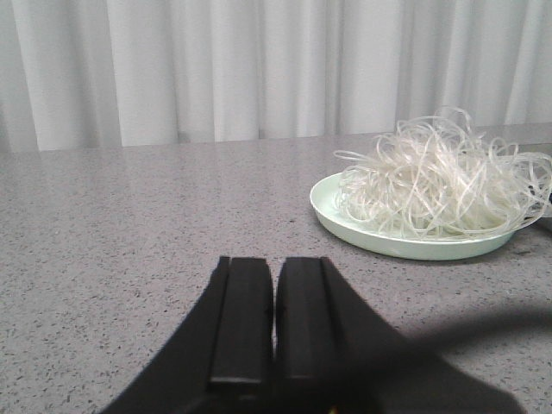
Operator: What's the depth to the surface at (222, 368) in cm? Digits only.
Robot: 7.2
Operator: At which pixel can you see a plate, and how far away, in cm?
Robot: (406, 245), 31.5 centimetres
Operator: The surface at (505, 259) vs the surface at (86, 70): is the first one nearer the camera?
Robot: Yep
